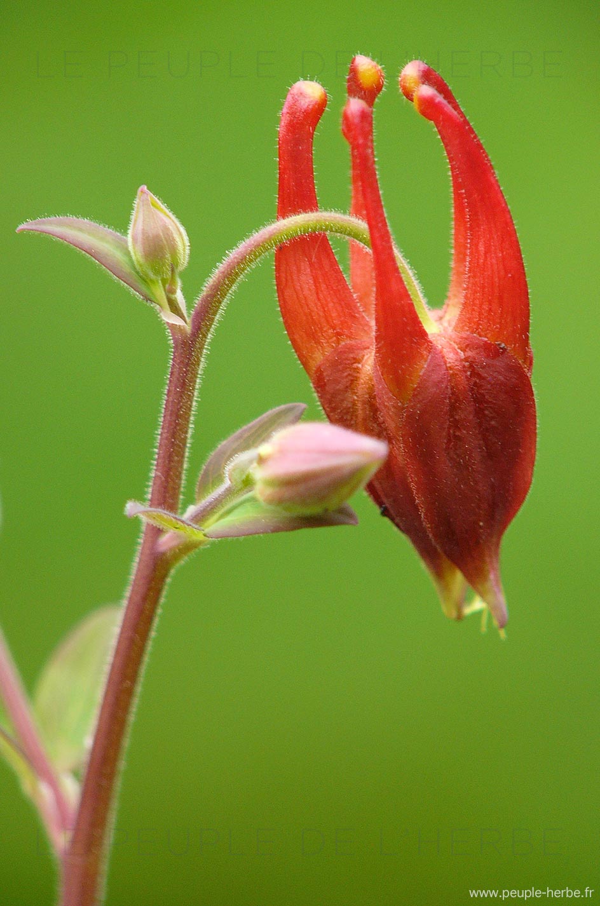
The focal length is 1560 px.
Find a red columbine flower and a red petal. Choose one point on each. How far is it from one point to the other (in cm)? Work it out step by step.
Red columbine flower: at (412, 346), depth: about 9.3 cm
Red petal: at (476, 225), depth: about 9.8 cm
Difference in the image plane: about 0.9 cm
Depth difference = 9.8 - 9.3 = 0.5 cm
Total distance = sqrt(difference in the image plane^2 + depth difference^2) = sqrt(0.9^2 + 0.5^2) = 1.0 cm
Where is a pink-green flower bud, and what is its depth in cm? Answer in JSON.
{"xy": [315, 466], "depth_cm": 8.6}
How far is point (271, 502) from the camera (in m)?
0.09
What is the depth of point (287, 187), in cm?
10.0
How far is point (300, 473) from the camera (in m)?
0.09
